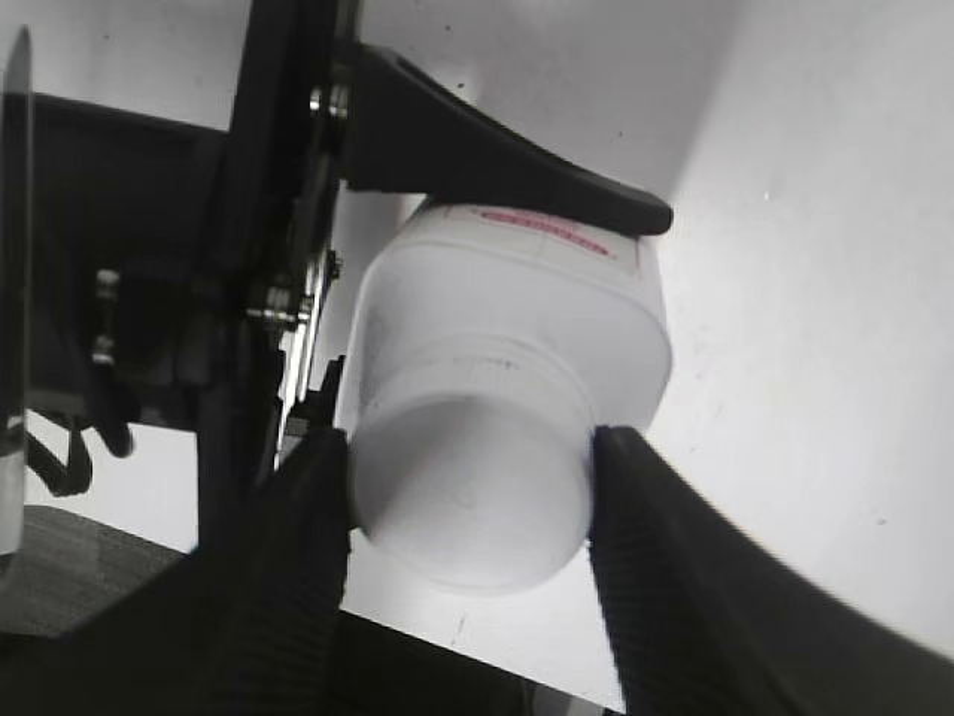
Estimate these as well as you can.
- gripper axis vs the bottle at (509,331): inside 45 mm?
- Yes.
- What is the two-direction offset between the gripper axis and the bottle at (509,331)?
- The gripper should go 6 mm right and 25 mm up.
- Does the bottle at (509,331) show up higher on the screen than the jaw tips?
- Yes.
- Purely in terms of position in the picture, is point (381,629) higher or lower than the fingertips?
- Point (381,629) is lower in the picture.
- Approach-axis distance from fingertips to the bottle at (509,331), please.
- 6 mm ahead.
